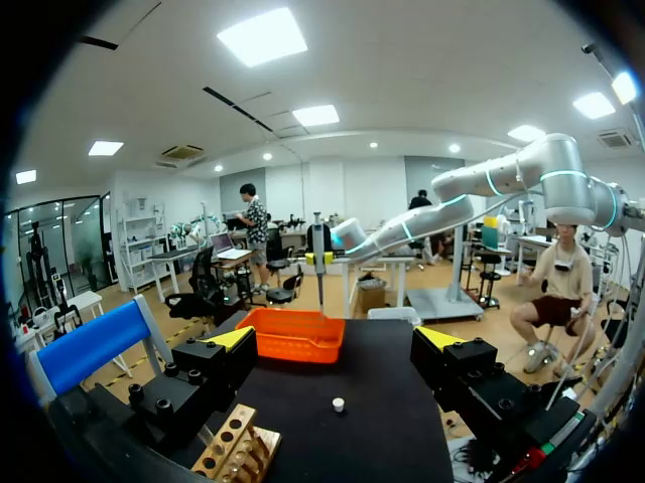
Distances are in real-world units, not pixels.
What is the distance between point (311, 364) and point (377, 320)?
12.27 inches

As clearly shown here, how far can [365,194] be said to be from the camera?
5.096 m

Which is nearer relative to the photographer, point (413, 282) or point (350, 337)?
point (350, 337)

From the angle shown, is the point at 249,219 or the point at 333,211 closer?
the point at 249,219

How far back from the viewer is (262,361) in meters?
0.509

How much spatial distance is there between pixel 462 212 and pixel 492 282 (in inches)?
80.00

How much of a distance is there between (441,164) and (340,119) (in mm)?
3216

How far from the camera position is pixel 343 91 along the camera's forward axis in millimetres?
2046

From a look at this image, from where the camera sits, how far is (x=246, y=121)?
256.6cm

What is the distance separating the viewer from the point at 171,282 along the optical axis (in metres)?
3.574

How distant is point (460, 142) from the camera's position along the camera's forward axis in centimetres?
330.7

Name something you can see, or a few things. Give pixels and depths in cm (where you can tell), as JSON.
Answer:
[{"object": "rack", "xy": [236, 449]}, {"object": "stopper", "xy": [339, 404], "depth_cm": 34.5}]

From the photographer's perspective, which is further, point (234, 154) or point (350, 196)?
point (350, 196)

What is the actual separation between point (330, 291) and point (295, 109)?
8.769 ft

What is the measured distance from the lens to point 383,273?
3.621 metres

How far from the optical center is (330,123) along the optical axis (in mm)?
3081

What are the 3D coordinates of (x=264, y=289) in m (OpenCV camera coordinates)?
(-1.017, 0.566, 3.054)

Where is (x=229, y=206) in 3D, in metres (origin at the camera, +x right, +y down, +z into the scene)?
(-3.065, -1.330, 5.731)
